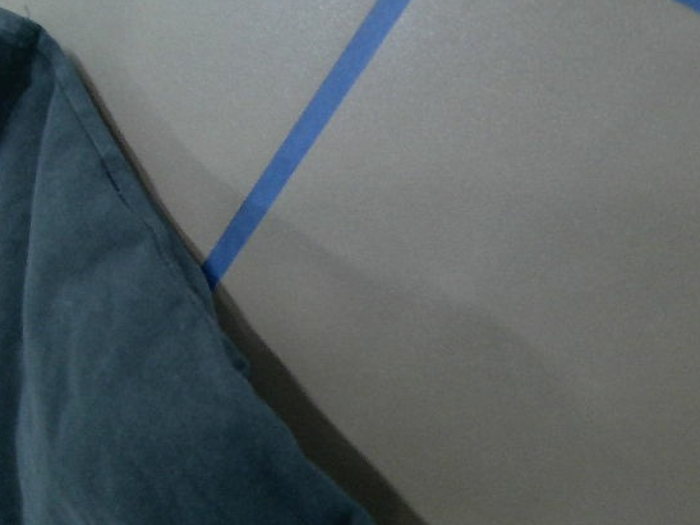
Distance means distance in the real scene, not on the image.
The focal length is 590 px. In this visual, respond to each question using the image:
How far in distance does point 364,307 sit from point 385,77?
7.5cm

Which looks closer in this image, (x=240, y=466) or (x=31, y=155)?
(x=240, y=466)

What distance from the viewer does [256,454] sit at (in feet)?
0.57

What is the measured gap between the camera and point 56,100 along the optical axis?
9.61 inches

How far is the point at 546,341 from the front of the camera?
0.17 m

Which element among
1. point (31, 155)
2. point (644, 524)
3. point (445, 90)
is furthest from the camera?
point (31, 155)

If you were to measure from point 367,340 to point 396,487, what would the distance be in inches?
1.81

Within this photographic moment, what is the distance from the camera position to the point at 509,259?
173 millimetres

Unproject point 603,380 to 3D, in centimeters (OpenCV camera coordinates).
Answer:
(6.9, 3.2, 16.2)

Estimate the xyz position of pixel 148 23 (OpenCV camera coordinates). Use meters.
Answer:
(-0.081, -0.096, 0.235)

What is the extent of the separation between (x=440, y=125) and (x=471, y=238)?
0.04 metres

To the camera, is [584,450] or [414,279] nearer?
[584,450]

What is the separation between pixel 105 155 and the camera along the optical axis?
0.23 metres

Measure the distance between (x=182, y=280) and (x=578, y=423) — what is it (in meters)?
0.13

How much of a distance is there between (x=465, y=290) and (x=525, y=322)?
19mm

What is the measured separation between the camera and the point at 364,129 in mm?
194

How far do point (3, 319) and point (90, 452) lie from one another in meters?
0.09

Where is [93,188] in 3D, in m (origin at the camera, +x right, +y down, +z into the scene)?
(-0.099, -0.029, 0.227)

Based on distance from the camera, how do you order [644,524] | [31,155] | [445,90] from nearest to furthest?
[644,524] → [445,90] → [31,155]

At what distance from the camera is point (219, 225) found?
0.713 feet

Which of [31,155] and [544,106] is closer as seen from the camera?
[544,106]

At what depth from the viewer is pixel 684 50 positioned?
155 millimetres

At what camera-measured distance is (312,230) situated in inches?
7.90
